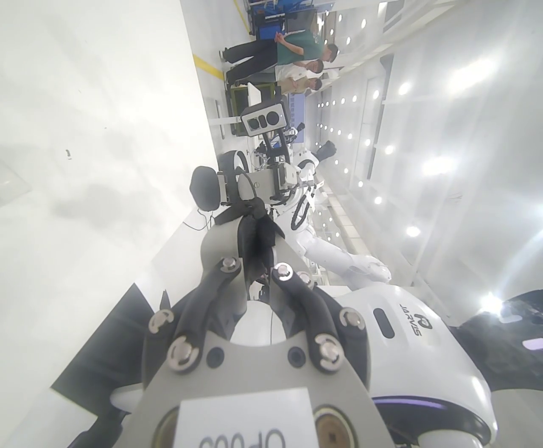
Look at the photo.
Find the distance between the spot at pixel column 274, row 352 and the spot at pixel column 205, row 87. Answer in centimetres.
~273.6 cm

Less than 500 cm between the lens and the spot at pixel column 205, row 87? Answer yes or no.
yes

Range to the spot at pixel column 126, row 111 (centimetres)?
Its depth is about 33.0 cm.

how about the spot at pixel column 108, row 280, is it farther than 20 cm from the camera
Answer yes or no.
yes

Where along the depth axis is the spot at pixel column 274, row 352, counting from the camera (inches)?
It's 2.4 in away.

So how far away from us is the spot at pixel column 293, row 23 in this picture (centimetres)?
Roughly 443.5 cm from the viewpoint.

